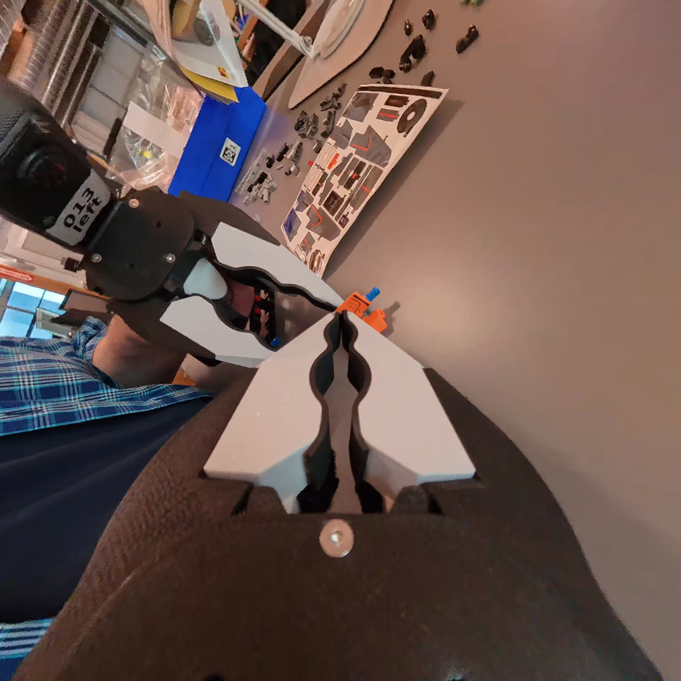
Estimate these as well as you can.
> distance from the blue box seen at (217,147) to the spot at (439,43)?
A. 11.6 inches
B. 19.7 inches
B
> What distance is the spot at (180,55) from the camera at?
A. 32.0 inches
B. 16.9 inches
B
> what is distance of the blue box seen at (217,147) to the camera
A. 22.4 inches
B. 43.0 inches
A
> Find which of the grey mat seen at (349,62) and the spot at (290,446) lies farther from the camera.
A. the spot at (290,446)
B. the grey mat seen at (349,62)
B
> I'd like to know how much farther the spot at (439,43) is than the spot at (72,552) from where the camera is.
A. 0.9 inches
B. 1.8 inches
B
> Ranking the spot at (572,427) and the spot at (300,132) by distance from the camera, which comes out farther?
A. the spot at (572,427)
B. the spot at (300,132)
B
> What is the true 3D distance from the grey mat seen at (349,62) to the spot at (72,552)?
A. 175.1 inches
B. 19.9 inches
C. 84.8 inches
D. 41.0 inches
B
> Can you measure the spot at (455,14) to the spot at (572,427)?
A. 7.8 inches
B. 3.4 inches
C. 5.2 inches
D. 11.7 inches
D
